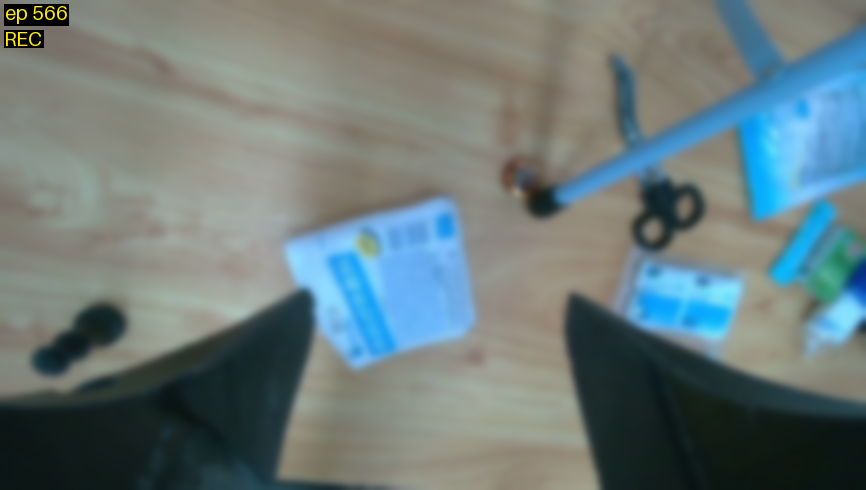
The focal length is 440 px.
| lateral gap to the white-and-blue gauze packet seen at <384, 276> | left: 0.035 m |
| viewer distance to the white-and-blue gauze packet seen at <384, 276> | 0.282 m |
